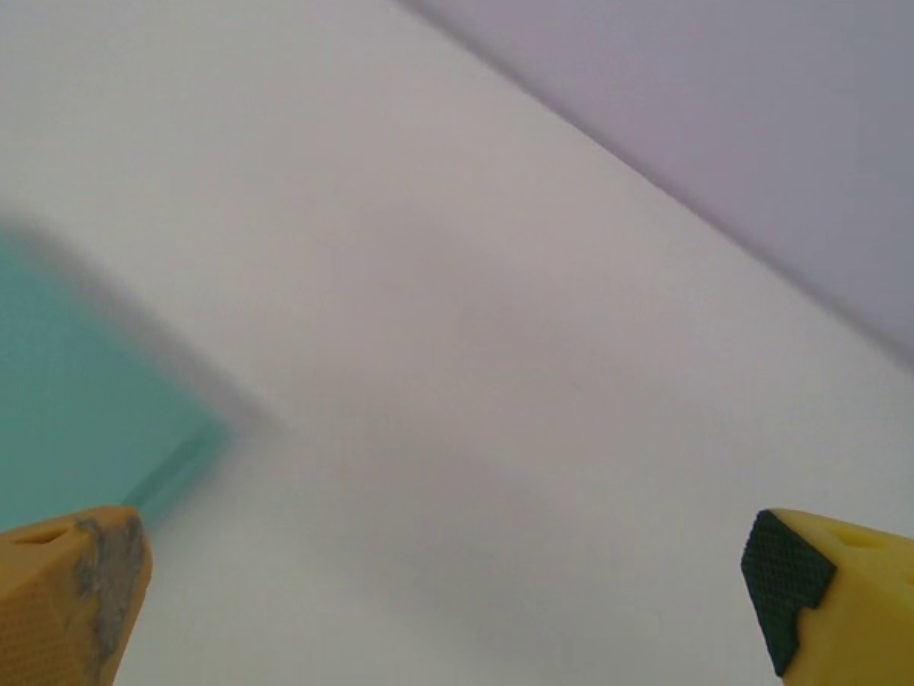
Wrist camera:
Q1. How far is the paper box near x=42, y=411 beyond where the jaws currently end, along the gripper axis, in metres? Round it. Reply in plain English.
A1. The axial distance from the jaws to the paper box near x=42, y=411 is 0.13 m.

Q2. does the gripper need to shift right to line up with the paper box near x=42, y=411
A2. No.

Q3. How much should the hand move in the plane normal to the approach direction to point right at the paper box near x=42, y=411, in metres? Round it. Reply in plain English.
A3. To line the gripper up with the paper box near x=42, y=411 in its own frame, it should move 0.17 m left and 0.07 m down.

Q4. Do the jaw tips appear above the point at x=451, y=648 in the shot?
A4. Yes.

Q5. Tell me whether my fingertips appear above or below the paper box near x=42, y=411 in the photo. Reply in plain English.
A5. In the photo, the fingertips are below the paper box near x=42, y=411.

